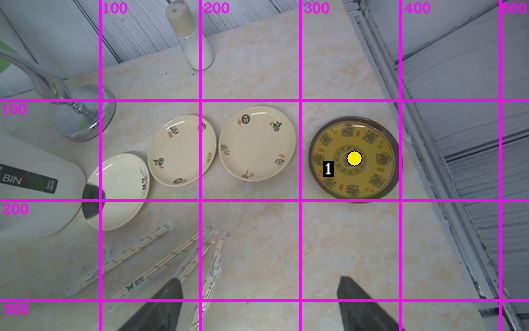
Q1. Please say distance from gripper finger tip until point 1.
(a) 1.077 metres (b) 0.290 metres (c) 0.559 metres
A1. (b) 0.290 metres

